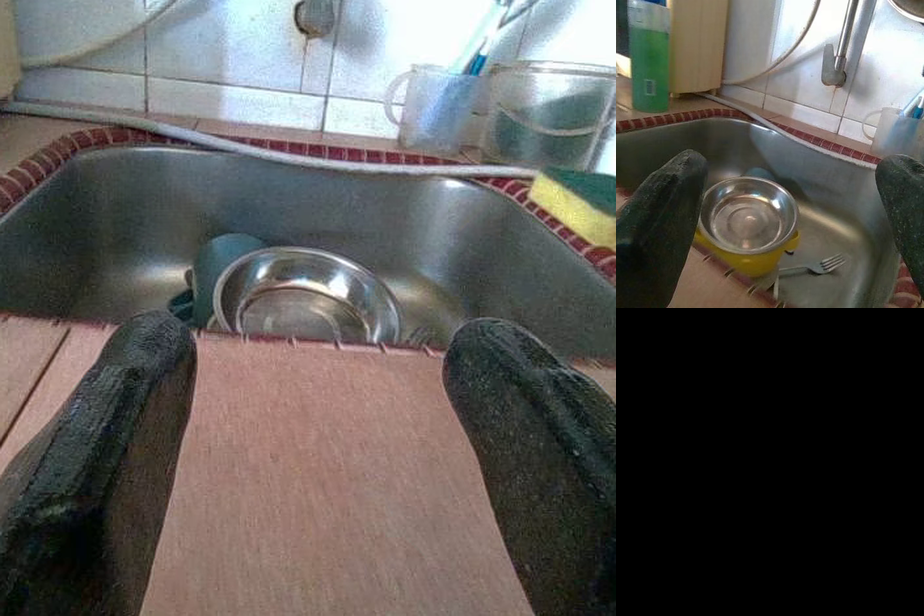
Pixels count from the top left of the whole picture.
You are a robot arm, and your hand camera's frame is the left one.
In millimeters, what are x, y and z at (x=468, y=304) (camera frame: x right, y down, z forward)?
(154, -4, 514)

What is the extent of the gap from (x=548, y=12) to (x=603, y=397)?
574 mm

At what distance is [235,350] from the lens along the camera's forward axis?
0.208 m

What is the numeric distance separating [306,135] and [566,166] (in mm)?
246

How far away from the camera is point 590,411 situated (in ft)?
0.237

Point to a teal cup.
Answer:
(218, 261)

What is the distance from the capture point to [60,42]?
0.499 meters

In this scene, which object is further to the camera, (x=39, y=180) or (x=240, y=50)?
(x=240, y=50)

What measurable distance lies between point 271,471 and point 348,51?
0.481 m

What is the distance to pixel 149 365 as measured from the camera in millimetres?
79

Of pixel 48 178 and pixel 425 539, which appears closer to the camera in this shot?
pixel 425 539

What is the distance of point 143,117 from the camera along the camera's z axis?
0.521 metres

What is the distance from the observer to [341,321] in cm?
42.6

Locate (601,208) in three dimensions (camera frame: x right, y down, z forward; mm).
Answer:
(201, -68, 370)

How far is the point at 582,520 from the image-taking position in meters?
0.065

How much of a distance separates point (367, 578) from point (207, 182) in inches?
16.58

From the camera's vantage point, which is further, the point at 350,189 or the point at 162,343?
the point at 350,189

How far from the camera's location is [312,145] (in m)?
0.510
